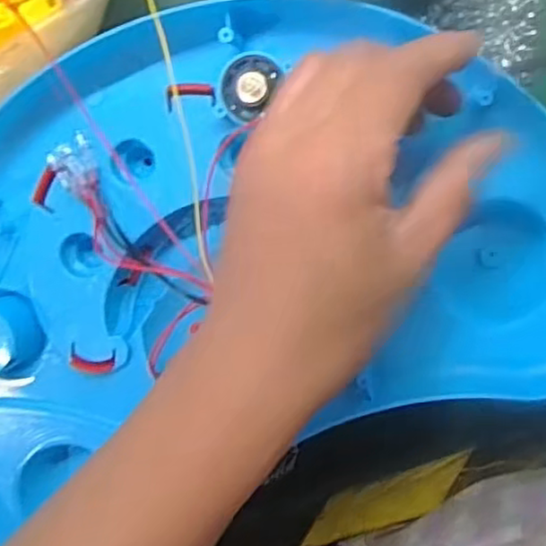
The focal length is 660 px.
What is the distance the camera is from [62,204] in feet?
1.04

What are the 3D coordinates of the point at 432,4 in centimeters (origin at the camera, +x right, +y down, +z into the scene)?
(7.4, -12.5, 28.7)

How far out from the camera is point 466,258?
296 millimetres

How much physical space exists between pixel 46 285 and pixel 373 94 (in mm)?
199

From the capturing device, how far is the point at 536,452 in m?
0.33

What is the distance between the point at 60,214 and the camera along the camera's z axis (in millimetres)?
319

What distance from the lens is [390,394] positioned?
292mm

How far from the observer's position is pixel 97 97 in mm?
290

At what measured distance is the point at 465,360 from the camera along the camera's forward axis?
290 mm

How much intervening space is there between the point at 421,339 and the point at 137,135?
15.7 cm

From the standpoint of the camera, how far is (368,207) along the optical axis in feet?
0.64

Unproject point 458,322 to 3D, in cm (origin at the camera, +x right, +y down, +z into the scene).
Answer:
(8.3, 2.1, 28.8)

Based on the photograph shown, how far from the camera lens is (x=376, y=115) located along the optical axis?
19.6 centimetres

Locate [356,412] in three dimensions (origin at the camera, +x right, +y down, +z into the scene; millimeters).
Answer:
(37, 60, 290)
